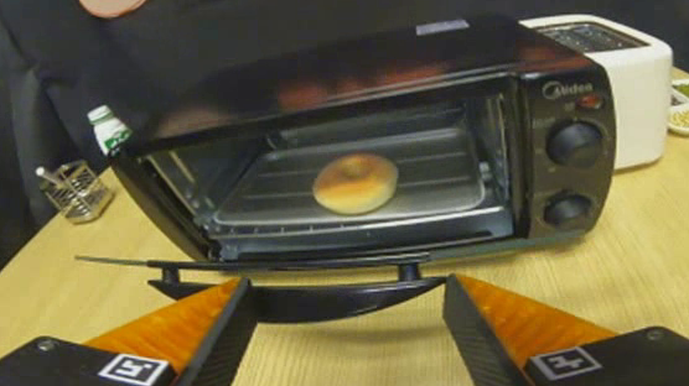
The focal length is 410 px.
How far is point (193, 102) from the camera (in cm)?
35.4
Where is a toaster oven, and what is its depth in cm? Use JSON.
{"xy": [387, 135], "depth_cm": 44.2}
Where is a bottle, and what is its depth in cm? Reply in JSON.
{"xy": [109, 128], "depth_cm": 58.6}
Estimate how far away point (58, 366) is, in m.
0.061
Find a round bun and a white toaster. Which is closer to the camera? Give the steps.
Round bun: pixel (356, 182), depth ≈ 32.8 cm
White toaster: pixel (633, 84), depth ≈ 29.7 cm
Comparison: 29.7 < 32.8
Closer to the camera: white toaster
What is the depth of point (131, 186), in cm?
29.0
